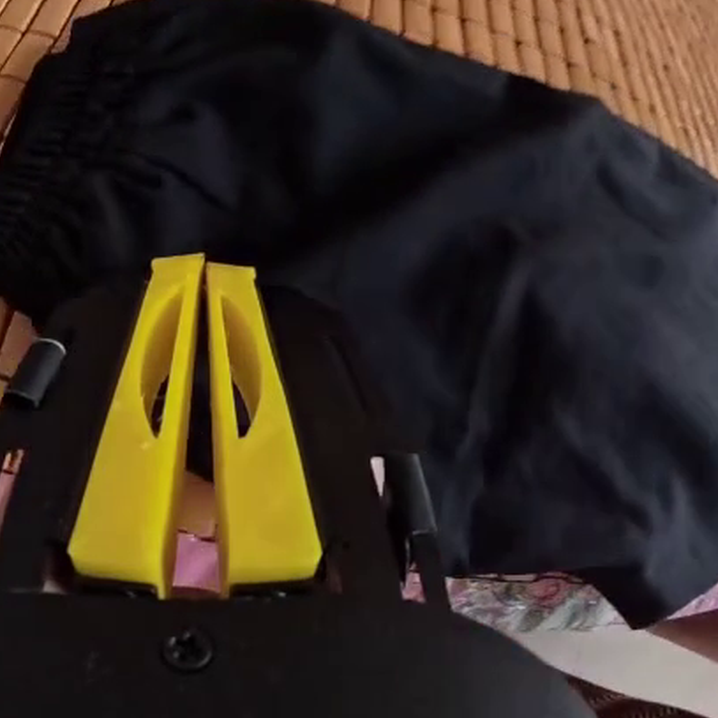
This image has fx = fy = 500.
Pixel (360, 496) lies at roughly 7.7 centimeters from the camera.
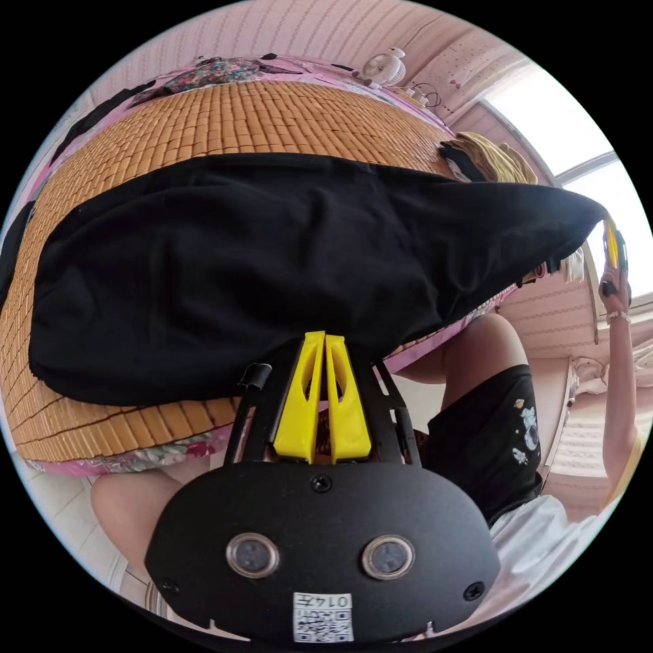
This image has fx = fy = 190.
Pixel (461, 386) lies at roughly 28.1 centimeters from the camera.
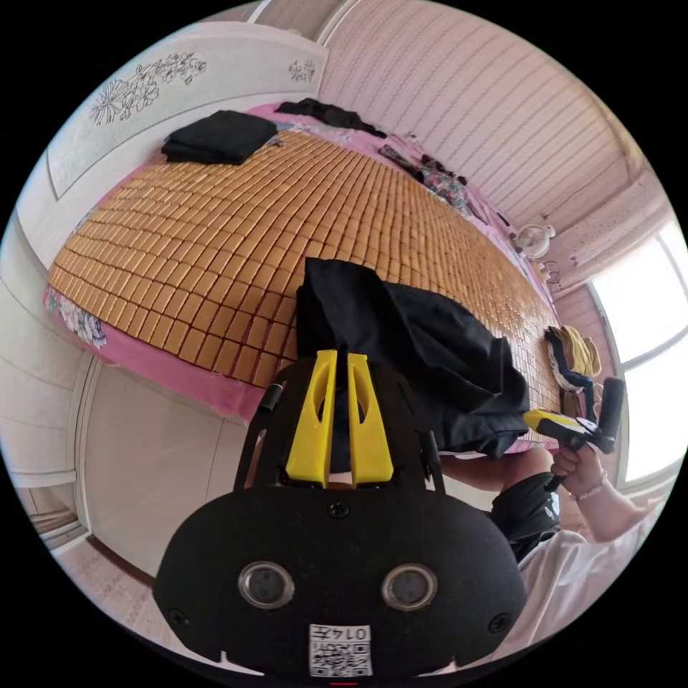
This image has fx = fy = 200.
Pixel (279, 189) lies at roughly 31.8 centimeters from the camera.
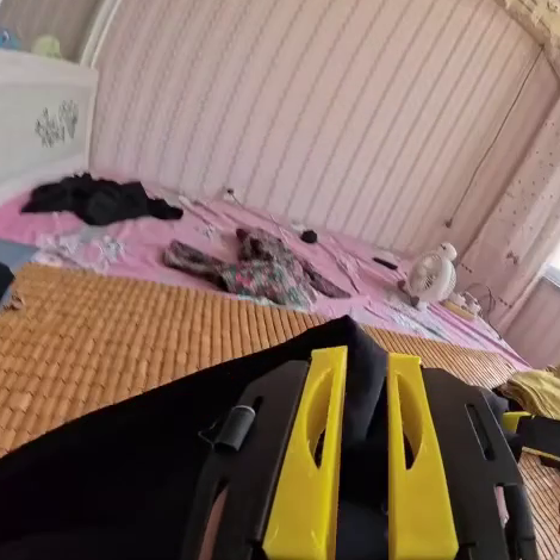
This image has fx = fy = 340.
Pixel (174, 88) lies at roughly 166.1 centimeters from the camera.
